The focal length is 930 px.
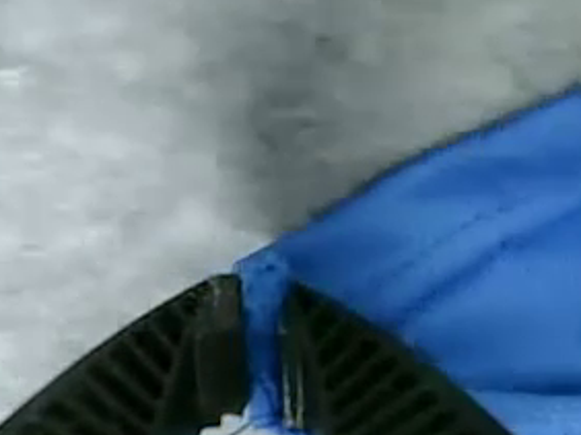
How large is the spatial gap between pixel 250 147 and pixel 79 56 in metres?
0.03

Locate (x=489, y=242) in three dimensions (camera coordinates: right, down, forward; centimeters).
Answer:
(2.8, 0.3, 13.5)

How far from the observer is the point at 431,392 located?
4.11 inches

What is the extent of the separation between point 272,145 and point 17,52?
0.116ft

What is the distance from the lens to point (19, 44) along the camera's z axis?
0.366ft

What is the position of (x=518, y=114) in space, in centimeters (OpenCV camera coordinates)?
(3.1, -1.4, 12.7)

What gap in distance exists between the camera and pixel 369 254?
0.443 feet

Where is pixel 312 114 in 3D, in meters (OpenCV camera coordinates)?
(0.003, -0.014, 0.125)

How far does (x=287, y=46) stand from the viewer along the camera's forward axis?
0.12 m

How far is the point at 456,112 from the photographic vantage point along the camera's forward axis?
12.7 centimetres

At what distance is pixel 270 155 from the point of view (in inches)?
5.06

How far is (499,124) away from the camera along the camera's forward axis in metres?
0.13

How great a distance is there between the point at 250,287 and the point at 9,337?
4.0cm

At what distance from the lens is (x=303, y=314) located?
0.404ft

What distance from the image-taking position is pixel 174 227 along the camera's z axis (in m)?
0.14

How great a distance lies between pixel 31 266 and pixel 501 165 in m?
0.07

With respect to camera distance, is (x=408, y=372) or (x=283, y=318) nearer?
(x=408, y=372)

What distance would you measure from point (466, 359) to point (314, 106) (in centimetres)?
5.0
